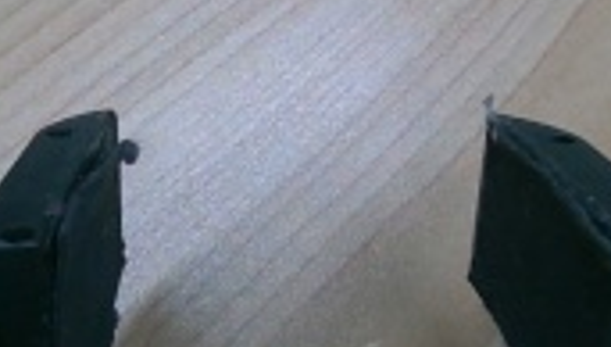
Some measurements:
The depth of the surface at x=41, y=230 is 0.07 m.
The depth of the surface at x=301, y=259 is 0.12 m.
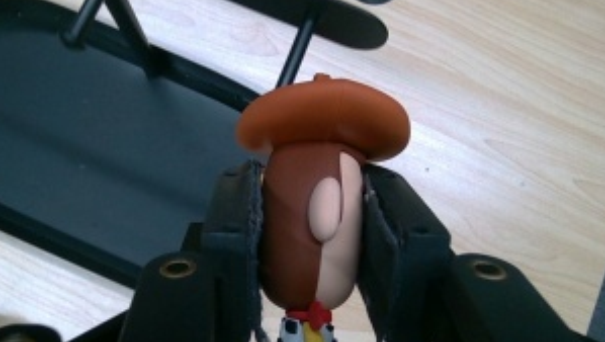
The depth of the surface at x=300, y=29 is 0.15 m.
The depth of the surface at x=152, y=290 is 0.06 m.
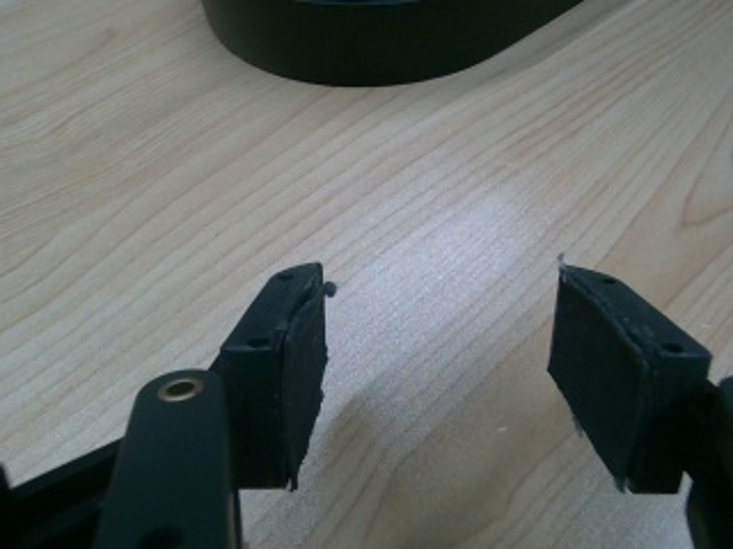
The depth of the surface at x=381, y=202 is 0.15 m.
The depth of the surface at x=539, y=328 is 0.13 m.
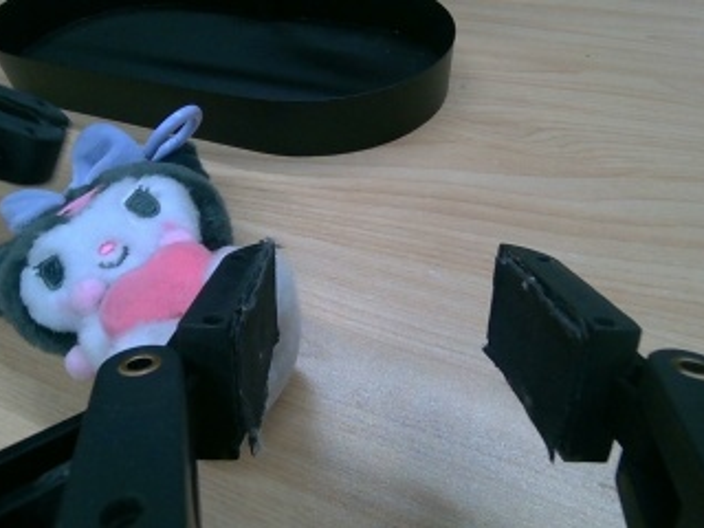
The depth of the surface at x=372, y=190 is 0.21 m.
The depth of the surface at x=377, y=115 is 0.22 m.
